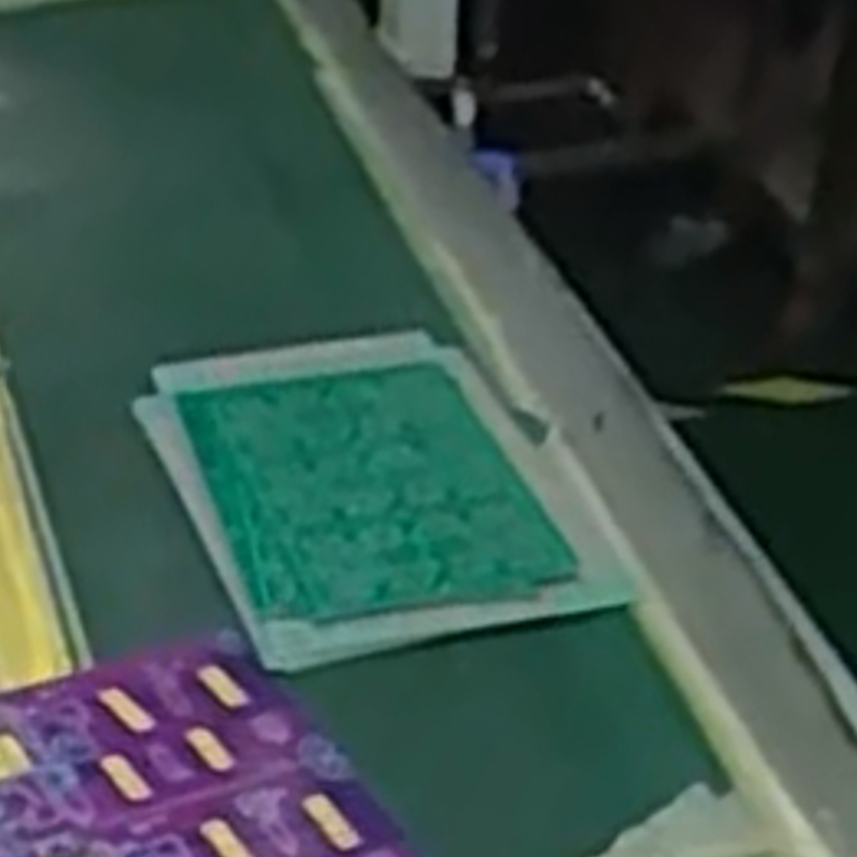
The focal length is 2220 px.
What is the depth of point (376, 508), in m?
0.946
